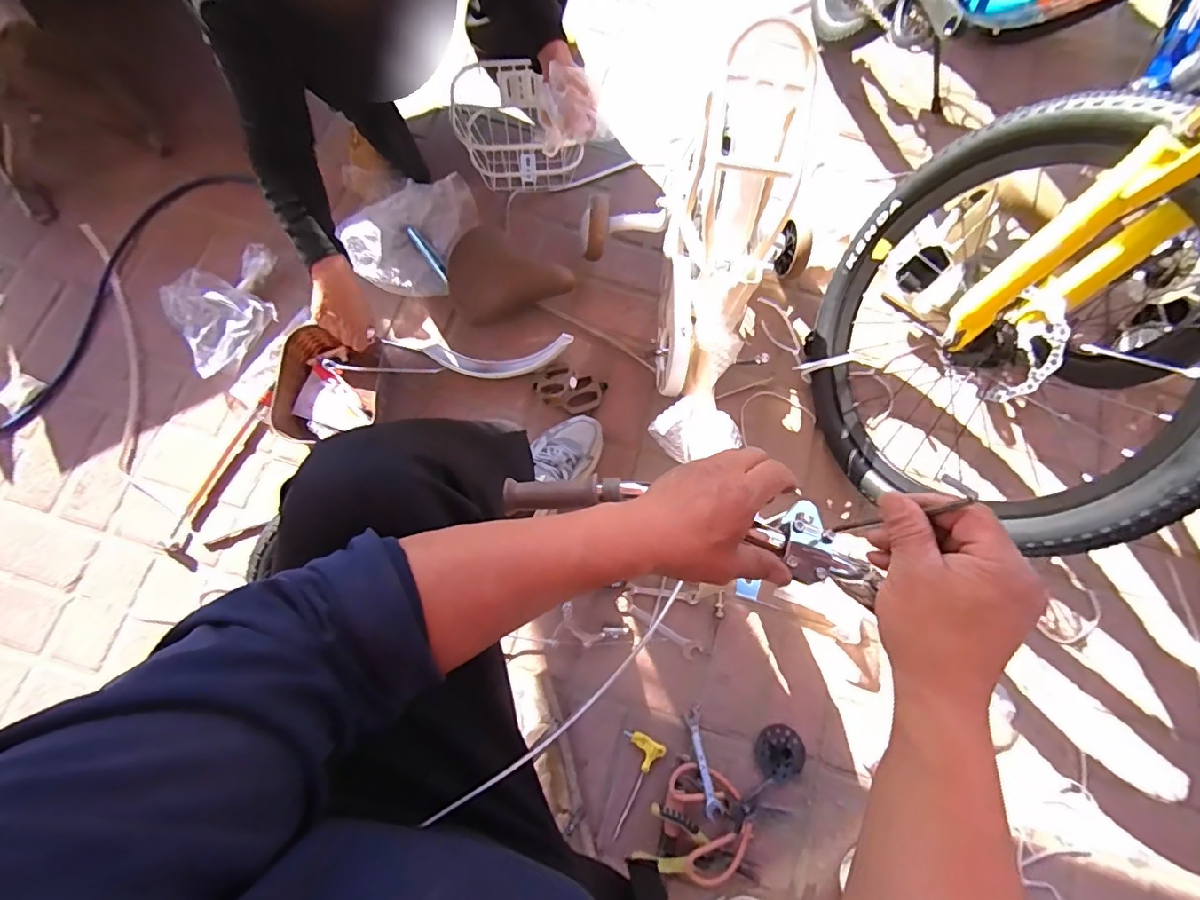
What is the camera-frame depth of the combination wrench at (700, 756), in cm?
77.4
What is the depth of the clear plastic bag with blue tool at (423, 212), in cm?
91.6
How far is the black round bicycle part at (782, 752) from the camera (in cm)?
78.9
